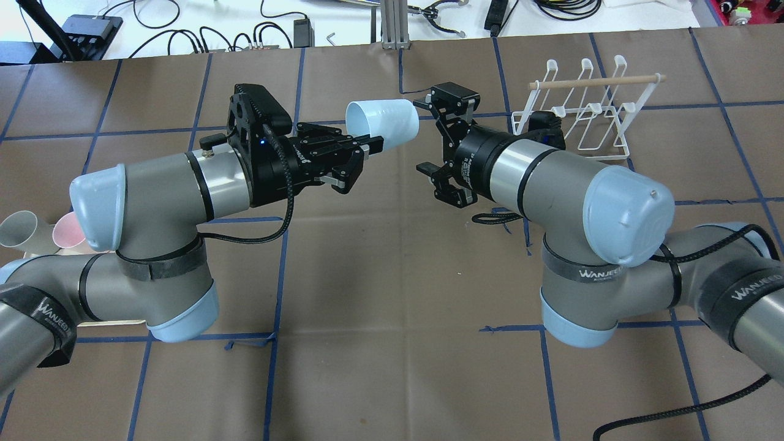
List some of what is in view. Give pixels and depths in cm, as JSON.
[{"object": "black power adapter", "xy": [303, 33], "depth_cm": 120.2}, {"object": "aluminium frame post", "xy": [394, 27], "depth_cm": 100.6}, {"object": "red parts bin", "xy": [762, 11], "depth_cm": 114.3}, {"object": "black power strip", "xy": [495, 12], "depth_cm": 119.8}]
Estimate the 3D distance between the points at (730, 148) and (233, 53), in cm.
118.0
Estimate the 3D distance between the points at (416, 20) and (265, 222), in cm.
73.7
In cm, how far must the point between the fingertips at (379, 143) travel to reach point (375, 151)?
1.8
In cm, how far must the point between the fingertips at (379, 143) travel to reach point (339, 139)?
5.6
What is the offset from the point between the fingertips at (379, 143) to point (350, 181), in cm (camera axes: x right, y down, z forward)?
-3.2, 5.7, -6.2
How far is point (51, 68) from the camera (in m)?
1.127
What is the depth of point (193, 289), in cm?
45.3
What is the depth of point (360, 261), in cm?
84.4
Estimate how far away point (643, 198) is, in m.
0.329
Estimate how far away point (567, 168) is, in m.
0.376
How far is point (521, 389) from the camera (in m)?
0.738
